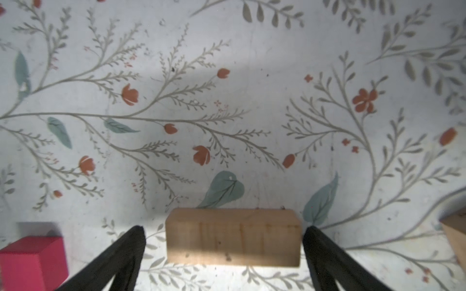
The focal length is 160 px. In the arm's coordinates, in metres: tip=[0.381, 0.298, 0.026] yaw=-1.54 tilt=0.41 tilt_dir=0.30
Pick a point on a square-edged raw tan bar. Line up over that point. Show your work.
Square-edged raw tan bar: at (233, 237)
Where the gripper would land: (223, 234)
Offset right in the picture: about 0.006 m
Offset up in the picture: about 0.001 m
Picture right, in the arm's axes = (cos(yaw), sin(yaw)) = (cos(-1.54), sin(-1.54)) = (0.031, -1.000)
Picture up, in the arm's axes = (-sin(yaw), cos(yaw)) = (1.000, 0.031)
Move = offset right * picture right + offset up * picture up = 0.006 * (0.031, -1.000) + 0.001 * (1.000, 0.031) = (0.001, -0.006) m
Goal = tip + move = (0.381, 0.298) + (0.001, -0.006) = (0.382, 0.292) m
Length of the move = sqrt(0.001^2 + (-0.006)^2) = 0.006 m
Lined up to begin with (within 0.02 m)? 0.006 < 0.02, so yes
